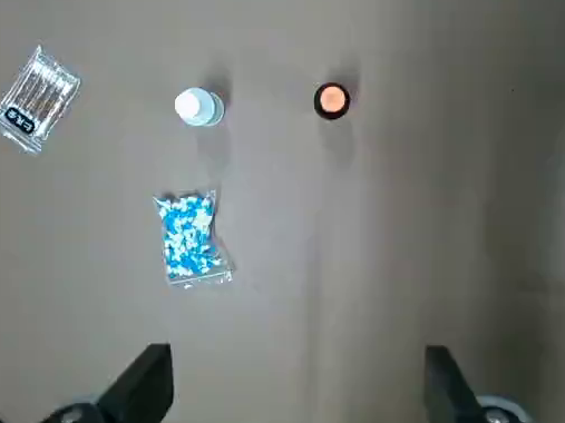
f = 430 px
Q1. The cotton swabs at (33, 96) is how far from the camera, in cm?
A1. 58.8

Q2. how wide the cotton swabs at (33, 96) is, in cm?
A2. 7.7

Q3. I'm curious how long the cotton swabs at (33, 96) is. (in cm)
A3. 12.7

